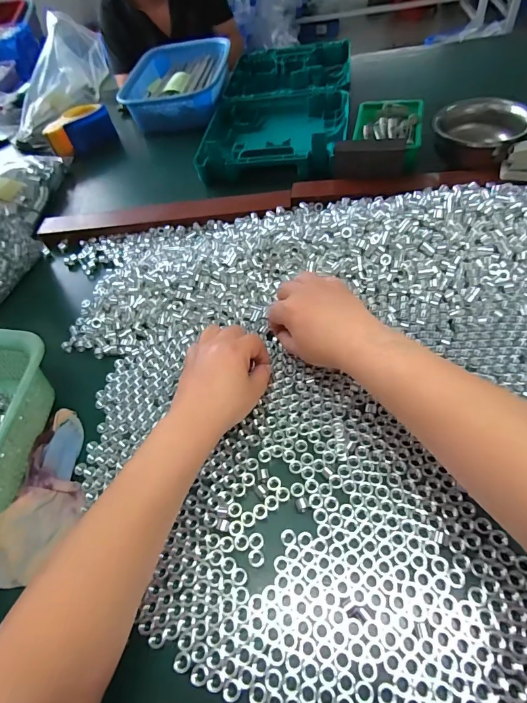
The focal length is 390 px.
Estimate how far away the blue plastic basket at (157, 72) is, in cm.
83.4
